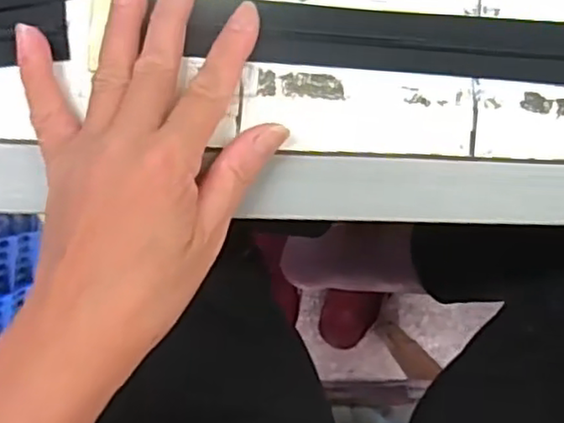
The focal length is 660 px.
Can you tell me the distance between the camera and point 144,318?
276mm

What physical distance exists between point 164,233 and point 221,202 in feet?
0.100

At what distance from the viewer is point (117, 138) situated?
0.281 meters

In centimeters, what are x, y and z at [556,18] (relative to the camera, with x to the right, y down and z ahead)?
(13.7, -9.7, 31.2)

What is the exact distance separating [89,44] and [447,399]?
1.157 feet

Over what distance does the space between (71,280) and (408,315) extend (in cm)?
85.4

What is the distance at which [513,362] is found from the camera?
0.472m

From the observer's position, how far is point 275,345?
487 mm

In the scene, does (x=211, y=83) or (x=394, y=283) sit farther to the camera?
(x=394, y=283)

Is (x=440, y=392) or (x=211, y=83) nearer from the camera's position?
(x=211, y=83)

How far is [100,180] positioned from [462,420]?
326 mm

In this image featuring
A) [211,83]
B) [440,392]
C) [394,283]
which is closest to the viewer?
[211,83]

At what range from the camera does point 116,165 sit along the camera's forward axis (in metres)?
0.276

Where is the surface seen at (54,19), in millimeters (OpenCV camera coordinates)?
(-107, -91, 307)

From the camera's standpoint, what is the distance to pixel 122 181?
0.274 m

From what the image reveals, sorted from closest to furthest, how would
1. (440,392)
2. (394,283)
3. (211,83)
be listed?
1. (211,83)
2. (440,392)
3. (394,283)

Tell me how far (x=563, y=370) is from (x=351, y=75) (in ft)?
0.873

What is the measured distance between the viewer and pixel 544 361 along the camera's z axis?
0.458 m

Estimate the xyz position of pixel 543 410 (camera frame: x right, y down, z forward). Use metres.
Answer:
(0.173, 0.129, 0.449)

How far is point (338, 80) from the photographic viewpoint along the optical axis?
12.42 inches

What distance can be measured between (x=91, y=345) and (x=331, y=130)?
0.458ft

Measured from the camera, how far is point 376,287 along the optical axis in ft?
2.352

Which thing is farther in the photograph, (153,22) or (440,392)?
(440,392)
